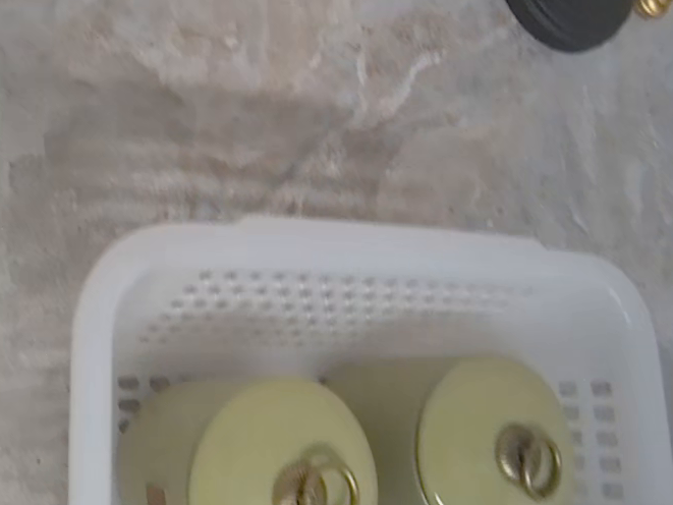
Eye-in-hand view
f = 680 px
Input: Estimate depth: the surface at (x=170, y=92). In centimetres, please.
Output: 34.6 cm
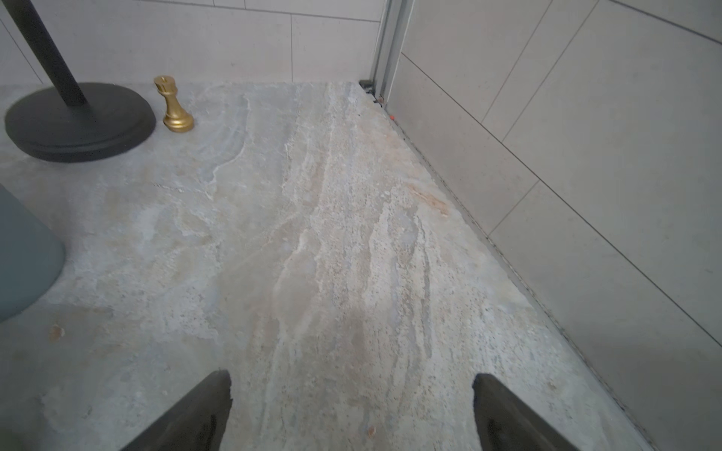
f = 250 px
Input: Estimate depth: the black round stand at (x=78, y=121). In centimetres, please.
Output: 24.5 cm
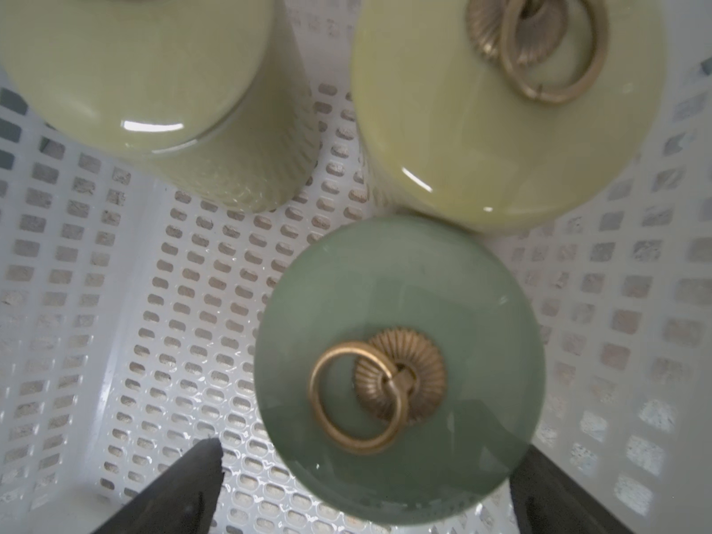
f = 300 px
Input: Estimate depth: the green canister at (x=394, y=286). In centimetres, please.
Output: 7.9 cm
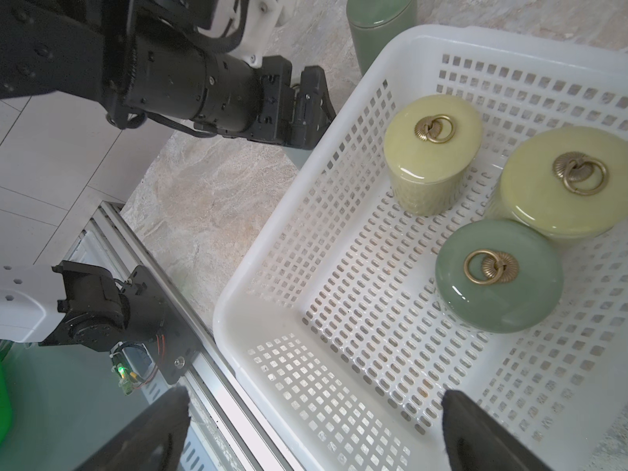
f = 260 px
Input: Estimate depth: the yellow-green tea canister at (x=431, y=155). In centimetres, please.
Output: 23.1 cm
